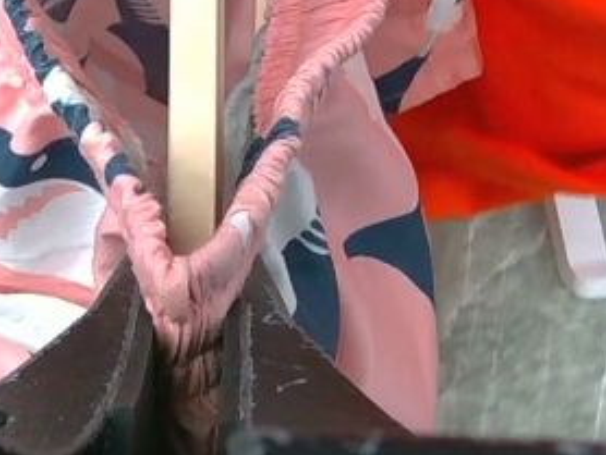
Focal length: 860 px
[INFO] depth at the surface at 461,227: 23.9 inches
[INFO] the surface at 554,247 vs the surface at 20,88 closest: the surface at 20,88
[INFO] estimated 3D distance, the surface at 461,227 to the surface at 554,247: 2.6 inches
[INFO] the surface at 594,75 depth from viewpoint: 13.7 inches
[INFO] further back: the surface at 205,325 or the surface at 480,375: the surface at 480,375
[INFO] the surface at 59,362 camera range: 3.6 inches
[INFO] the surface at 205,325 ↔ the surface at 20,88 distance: 2.8 inches
